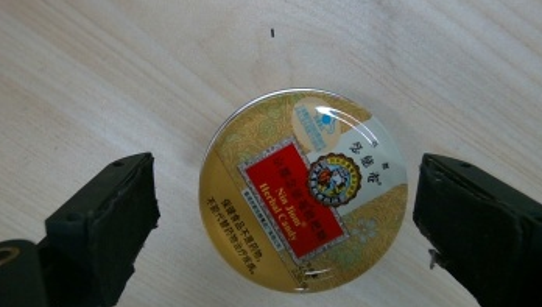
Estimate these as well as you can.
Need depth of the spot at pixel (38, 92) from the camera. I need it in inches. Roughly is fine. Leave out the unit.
5
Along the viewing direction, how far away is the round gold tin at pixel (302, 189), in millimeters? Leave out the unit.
112
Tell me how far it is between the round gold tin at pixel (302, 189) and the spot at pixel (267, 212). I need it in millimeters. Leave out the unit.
14
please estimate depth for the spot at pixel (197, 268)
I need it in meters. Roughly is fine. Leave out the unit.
0.14
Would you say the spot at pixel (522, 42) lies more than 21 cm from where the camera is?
No.
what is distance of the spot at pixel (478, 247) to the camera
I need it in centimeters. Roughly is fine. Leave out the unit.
7
